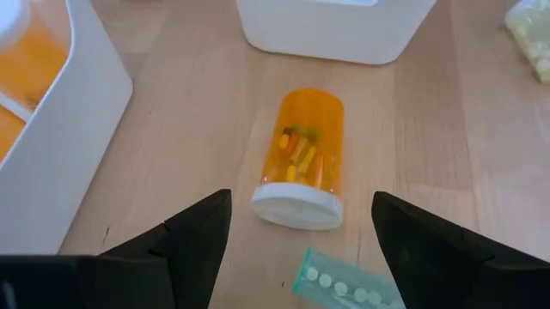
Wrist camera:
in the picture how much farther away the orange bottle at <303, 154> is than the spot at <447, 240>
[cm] 8
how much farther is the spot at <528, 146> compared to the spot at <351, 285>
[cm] 4
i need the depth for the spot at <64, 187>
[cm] 15
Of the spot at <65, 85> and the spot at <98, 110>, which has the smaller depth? spot at <65, 85>
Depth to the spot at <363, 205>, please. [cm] 16
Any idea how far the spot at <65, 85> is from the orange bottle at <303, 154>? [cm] 12
